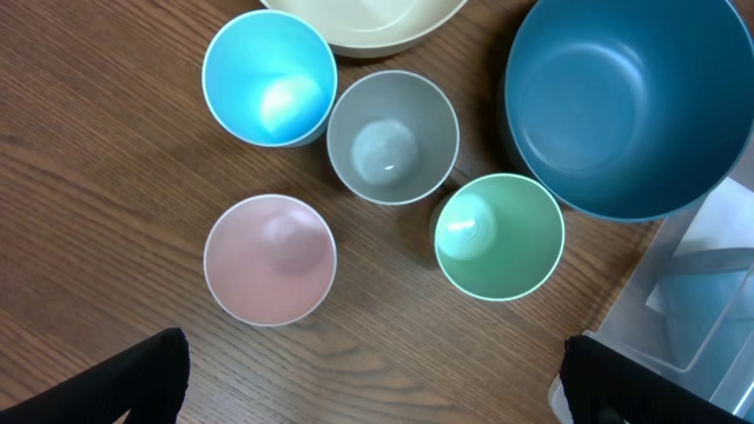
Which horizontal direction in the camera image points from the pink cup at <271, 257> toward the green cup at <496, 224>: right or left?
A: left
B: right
B: right
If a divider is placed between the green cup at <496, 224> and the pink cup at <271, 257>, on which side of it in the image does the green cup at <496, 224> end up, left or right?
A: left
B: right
B: right
